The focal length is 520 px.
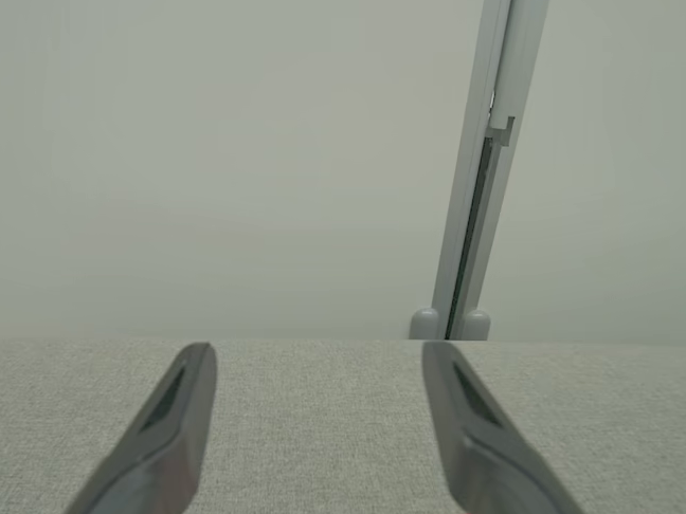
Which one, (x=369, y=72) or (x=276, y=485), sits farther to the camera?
(x=369, y=72)

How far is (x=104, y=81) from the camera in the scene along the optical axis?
0.614 m

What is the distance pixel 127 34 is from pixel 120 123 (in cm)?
9.8

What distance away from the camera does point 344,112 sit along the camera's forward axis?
2.127 feet

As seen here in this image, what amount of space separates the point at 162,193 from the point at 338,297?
0.272m

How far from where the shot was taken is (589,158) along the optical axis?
0.688m

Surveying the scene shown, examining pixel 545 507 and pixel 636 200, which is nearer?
pixel 545 507

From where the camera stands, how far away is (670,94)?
2.182 feet

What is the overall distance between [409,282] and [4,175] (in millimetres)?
541

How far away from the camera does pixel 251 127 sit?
646 millimetres

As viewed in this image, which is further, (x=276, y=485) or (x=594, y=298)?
(x=594, y=298)

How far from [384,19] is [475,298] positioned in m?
0.385

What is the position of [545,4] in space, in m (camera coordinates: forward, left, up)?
(0.620, -0.229, 0.284)

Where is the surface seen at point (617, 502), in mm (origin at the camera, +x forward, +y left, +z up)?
(244, -136, -121)

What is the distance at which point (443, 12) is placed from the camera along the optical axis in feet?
2.025

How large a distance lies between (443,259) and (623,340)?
0.323m

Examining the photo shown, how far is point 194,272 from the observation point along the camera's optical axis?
708mm

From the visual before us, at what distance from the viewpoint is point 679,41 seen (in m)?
0.643

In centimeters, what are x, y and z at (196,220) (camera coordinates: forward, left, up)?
(68.1, 19.1, 4.7)

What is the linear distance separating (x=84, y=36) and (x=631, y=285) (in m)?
0.785

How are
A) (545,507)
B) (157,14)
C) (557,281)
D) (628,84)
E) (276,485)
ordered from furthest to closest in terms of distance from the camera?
1. (557,281)
2. (628,84)
3. (157,14)
4. (276,485)
5. (545,507)

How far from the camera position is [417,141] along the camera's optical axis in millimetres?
667

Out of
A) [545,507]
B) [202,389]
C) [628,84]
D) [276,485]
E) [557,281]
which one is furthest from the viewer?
[557,281]
